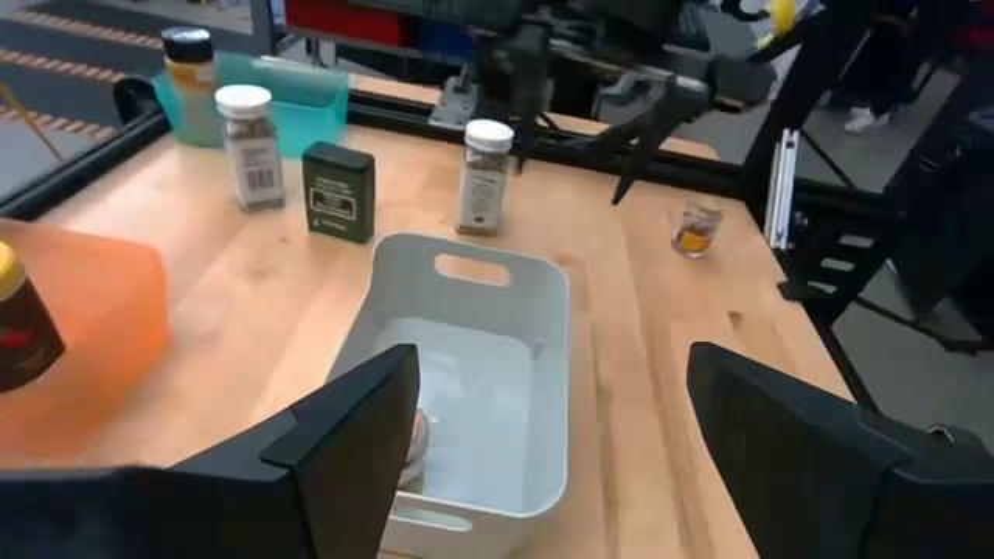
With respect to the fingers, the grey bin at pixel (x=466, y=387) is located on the left.
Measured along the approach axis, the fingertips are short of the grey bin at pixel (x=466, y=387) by 22.6 cm.
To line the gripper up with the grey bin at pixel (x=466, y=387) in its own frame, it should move 3.6 cm left and 14.2 cm down.
